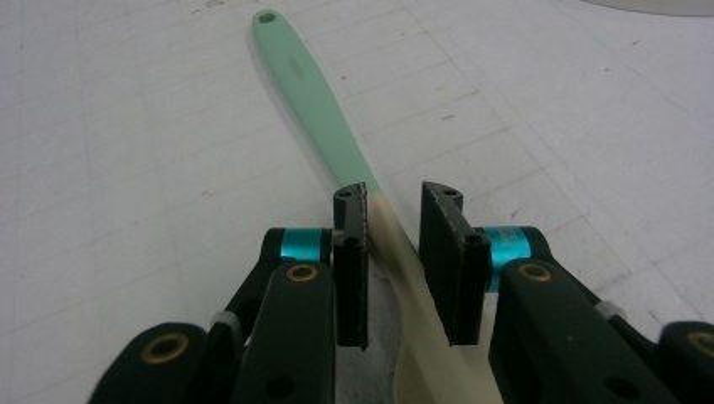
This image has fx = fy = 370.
Query: Depth of the spatula located at x=325, y=110 from the viewer? Use a full sentence.
Result: From the viewpoint of this photo, the spatula located at x=325, y=110 is 0.134 m away.
Query: How far does the spot at x=142, y=318 sit from the spot at x=689, y=216? Use a full sentence.
Result: Going straight from the spot at x=689, y=216 to the spot at x=142, y=318 covers 0.164 m.
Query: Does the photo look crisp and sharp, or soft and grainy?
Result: Soft and a bit grainy
Query: How far into the scene is the spot at x=383, y=184, counting from the camera? Use a full sentence.
Result: The distance from the camera to the spot at x=383, y=184 is 0.121 m.
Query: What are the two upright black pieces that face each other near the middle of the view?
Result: They are the fingertips of a gripper.
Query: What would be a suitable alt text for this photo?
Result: A utensil with a mint green handle lies on a pale surface beneath a robot gripper.
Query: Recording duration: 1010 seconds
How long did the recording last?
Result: The recording lasted 1010 seconds.
Query: Any idea how far the spot at x=692, y=374 is from the spatula located at x=325, y=110? Reply in plain English.
Result: Straight-line distance, the spot at x=692, y=374 to the spatula located at x=325, y=110: 0.116 m.
